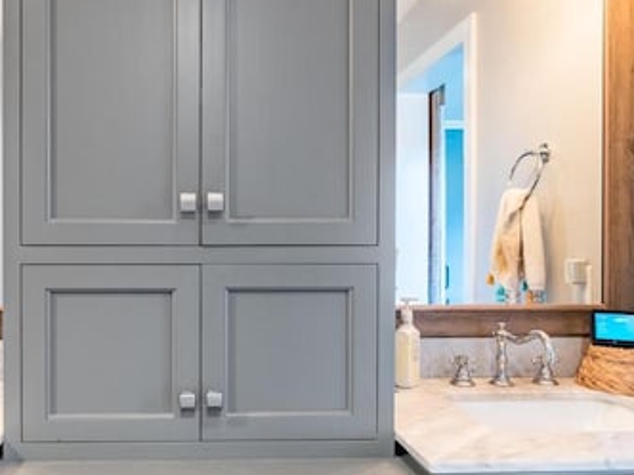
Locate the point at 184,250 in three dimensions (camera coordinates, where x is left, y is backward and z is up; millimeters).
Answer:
(277, -1269, -28)

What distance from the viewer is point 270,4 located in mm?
1294

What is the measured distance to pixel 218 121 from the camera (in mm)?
1272

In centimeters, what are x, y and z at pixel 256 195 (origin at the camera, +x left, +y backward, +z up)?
(13, -130, 9)

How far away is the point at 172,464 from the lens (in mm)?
1252

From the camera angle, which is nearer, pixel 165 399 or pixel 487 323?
pixel 165 399

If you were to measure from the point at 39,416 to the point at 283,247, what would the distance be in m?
0.61

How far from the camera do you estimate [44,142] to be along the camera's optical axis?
1.21m

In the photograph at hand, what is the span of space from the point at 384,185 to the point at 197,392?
0.58 m

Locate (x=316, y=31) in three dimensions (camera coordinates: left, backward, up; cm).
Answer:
(1, -131, 43)

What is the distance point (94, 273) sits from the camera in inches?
48.8

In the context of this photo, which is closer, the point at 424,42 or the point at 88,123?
the point at 88,123

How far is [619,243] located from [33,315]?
1614 millimetres

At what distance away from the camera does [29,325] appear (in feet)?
3.98

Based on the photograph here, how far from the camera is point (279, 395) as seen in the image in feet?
4.33

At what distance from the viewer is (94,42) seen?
1.23 meters

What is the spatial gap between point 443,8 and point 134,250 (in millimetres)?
1169

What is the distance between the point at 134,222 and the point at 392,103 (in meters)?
0.59

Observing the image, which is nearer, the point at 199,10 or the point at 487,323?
the point at 199,10

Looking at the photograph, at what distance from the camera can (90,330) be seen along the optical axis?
1247mm

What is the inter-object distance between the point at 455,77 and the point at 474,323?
712mm
